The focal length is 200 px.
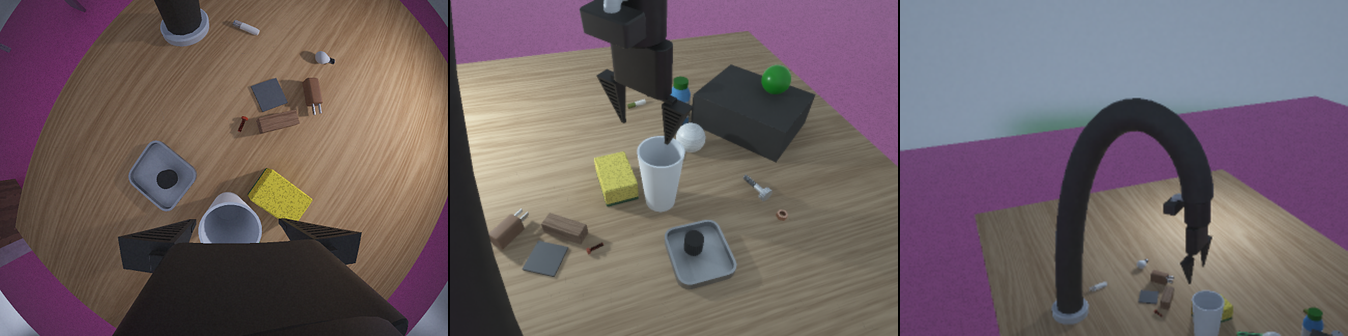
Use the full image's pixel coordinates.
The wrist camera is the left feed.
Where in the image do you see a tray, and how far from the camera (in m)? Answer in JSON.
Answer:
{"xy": [150, 169], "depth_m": 0.314}

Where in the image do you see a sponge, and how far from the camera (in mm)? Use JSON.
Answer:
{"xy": [278, 196], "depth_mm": 281}

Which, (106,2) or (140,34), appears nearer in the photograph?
(140,34)

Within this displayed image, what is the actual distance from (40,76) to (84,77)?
1.92 meters

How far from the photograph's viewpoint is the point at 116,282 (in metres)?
0.33

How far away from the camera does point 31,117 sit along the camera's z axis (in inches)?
47.98

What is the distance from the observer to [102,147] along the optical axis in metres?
0.31

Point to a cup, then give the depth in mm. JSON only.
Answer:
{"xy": [229, 222], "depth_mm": 308}

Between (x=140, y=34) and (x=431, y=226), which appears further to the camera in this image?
(x=431, y=226)

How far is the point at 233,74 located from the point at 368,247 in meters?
0.45

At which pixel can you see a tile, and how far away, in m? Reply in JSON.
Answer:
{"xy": [269, 95], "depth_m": 0.306}

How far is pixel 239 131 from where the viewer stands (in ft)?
1.00

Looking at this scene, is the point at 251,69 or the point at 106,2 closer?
the point at 251,69

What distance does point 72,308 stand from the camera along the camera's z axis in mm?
1350

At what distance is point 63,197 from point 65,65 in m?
1.72

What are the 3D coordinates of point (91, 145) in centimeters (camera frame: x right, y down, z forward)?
(-25.2, -4.3, 31.3)

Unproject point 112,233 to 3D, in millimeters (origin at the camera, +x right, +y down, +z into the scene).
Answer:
(-216, 125, 324)

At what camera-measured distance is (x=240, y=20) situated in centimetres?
30.0

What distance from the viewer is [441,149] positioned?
31.6 centimetres

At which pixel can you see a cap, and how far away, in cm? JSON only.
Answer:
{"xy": [166, 178], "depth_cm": 28.9}

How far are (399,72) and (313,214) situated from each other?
416mm

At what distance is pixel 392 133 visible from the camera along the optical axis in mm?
313

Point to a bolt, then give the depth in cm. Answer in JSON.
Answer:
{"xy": [242, 123], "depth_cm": 30.5}
